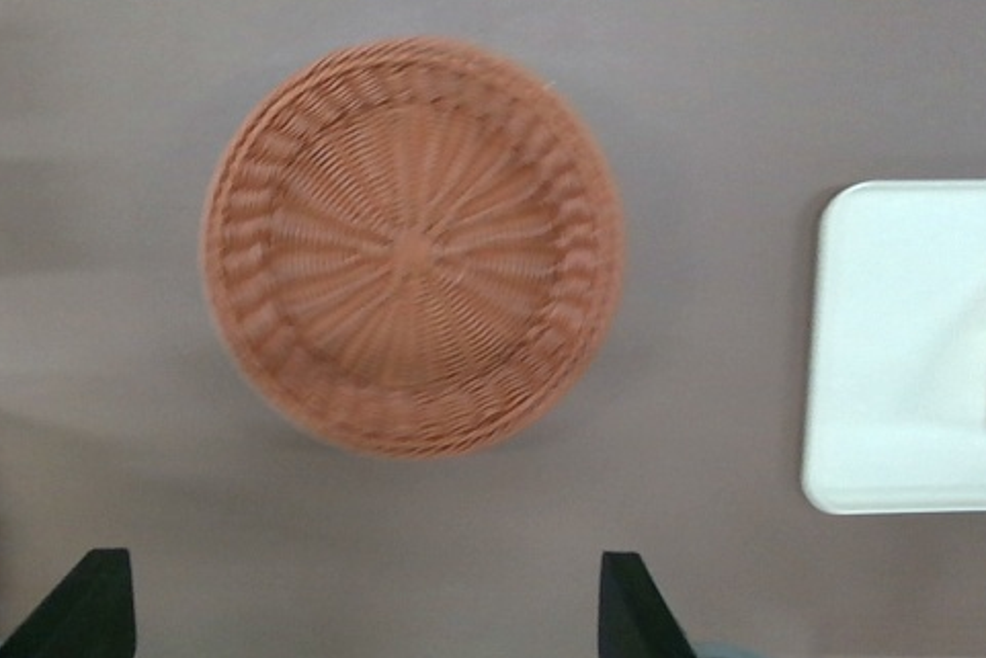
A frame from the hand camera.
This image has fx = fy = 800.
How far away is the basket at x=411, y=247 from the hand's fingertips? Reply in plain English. About 44.3 centimeters from the basket.
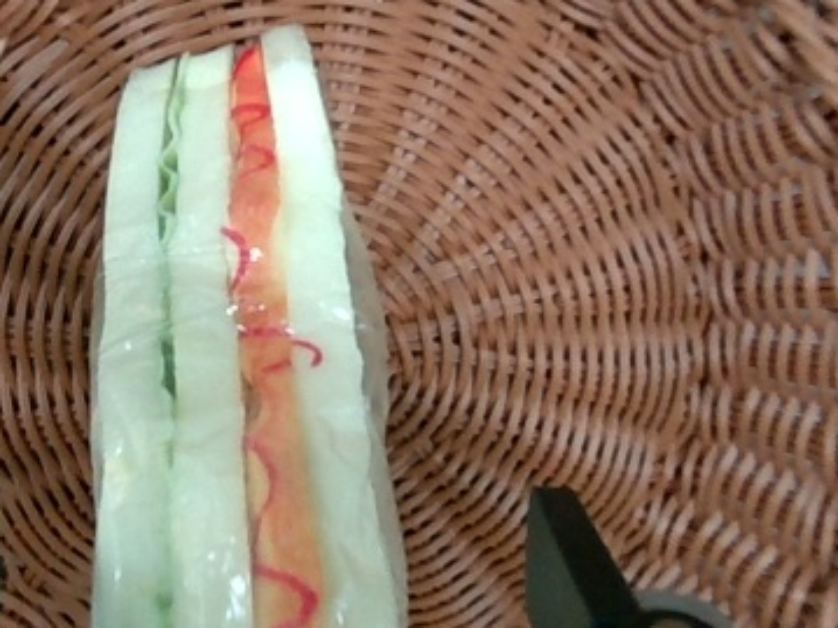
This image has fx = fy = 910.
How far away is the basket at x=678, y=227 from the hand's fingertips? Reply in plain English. About 14.4 centimeters from the basket at x=678, y=227.
